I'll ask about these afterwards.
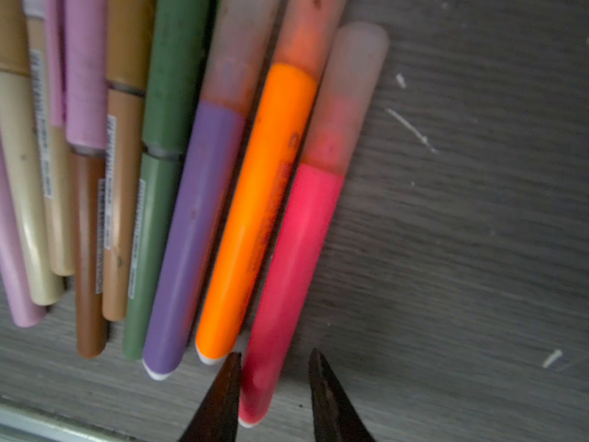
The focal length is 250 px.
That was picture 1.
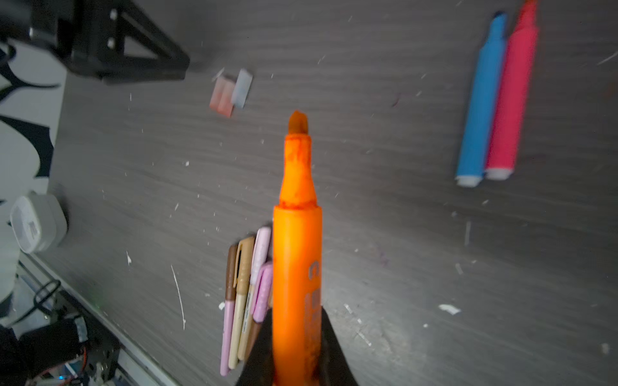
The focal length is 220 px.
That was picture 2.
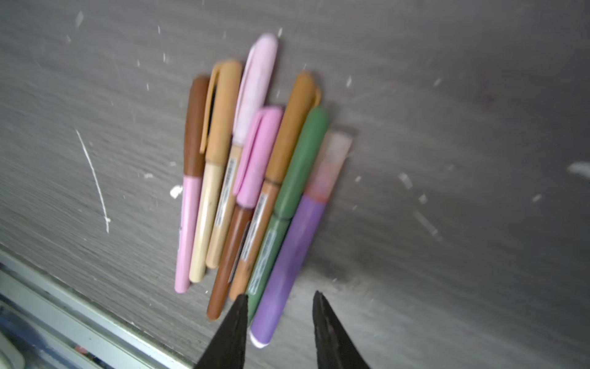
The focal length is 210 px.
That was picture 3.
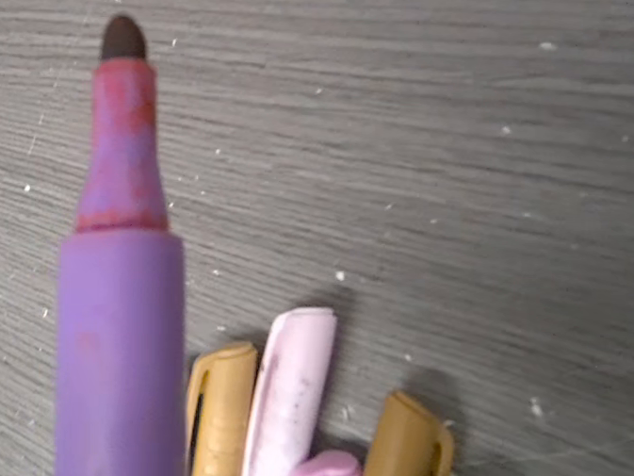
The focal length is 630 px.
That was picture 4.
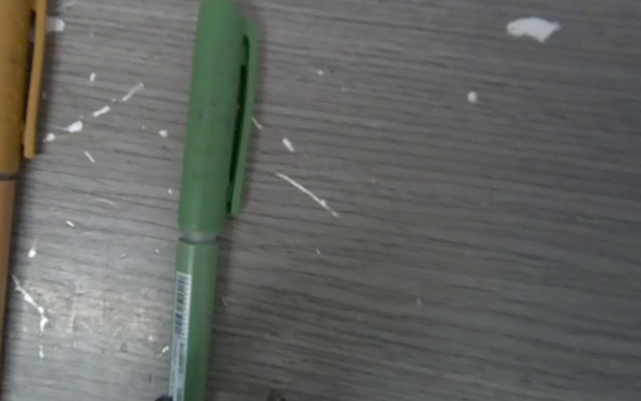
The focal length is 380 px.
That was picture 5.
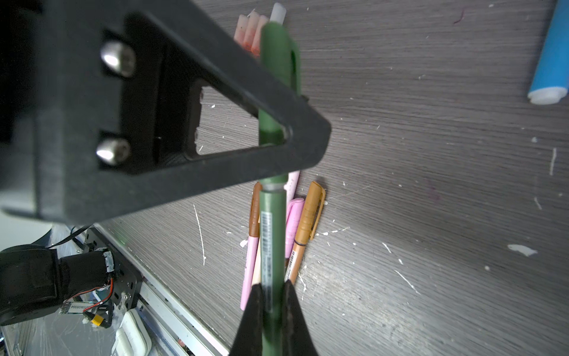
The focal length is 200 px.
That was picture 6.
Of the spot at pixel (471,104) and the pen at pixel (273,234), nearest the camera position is the pen at pixel (273,234).
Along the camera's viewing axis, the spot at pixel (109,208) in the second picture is 14.4 inches out.
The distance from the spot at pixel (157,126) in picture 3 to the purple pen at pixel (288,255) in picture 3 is 4.9 inches.
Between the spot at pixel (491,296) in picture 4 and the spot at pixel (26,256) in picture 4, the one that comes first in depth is the spot at pixel (491,296) in picture 4.
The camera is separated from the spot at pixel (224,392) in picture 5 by 4.4 inches.
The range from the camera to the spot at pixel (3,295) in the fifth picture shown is 3.6 inches.
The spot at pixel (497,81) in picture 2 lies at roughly 6.0 inches from the camera.
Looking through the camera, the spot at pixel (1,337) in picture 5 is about 3.8 inches away.
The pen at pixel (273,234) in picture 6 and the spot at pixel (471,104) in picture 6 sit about 7.1 inches from each other.
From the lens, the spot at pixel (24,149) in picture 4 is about 8.4 inches away.
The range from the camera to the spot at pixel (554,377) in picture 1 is 4.0 inches.
